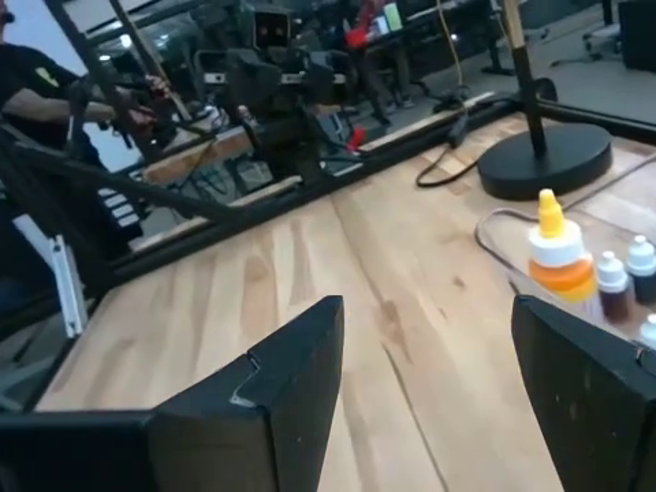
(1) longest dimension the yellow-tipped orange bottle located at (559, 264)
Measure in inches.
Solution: 2.5
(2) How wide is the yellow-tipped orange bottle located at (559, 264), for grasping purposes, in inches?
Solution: 1.1
